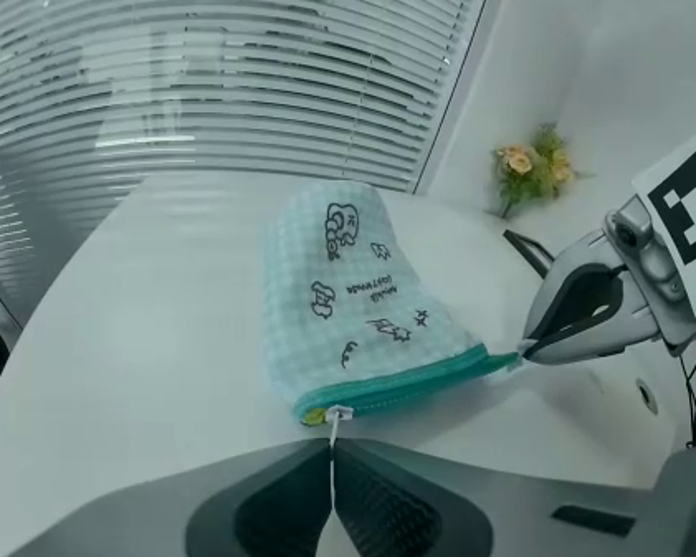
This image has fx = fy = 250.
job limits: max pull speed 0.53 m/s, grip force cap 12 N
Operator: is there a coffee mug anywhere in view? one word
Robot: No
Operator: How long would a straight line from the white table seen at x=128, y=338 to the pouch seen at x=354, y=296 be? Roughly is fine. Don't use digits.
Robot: one hundred sixty millimetres
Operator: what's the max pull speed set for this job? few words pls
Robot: 0.53 m/s
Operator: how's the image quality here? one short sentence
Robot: It's evenly lit but a bit soft, with wide-angle distortion.
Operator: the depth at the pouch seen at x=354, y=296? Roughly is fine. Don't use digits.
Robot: one hundred seventy-five millimetres
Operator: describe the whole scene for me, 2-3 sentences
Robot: A light blue checked zip pouch with cartoon line drawings and a green zipper edge lies on a white table. One gripper is at the bottom of the frame by the zipper pull, and another gripper on the right holds the end of the green edge. Window blinds fill the upper left, and a small bunch of yellow-orange flowers sits at the back right.
